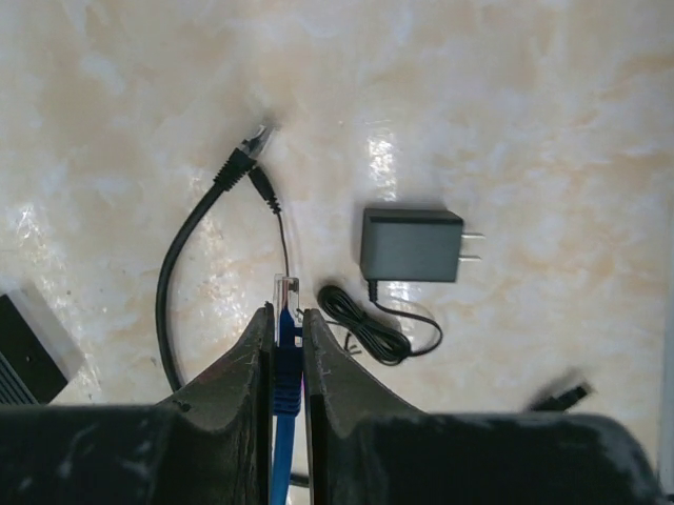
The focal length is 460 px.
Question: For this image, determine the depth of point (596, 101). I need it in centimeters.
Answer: 24.9

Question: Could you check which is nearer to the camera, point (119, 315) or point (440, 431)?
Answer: point (440, 431)

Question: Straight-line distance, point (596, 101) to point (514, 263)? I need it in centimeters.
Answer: 9.5

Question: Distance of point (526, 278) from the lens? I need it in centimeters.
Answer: 27.4

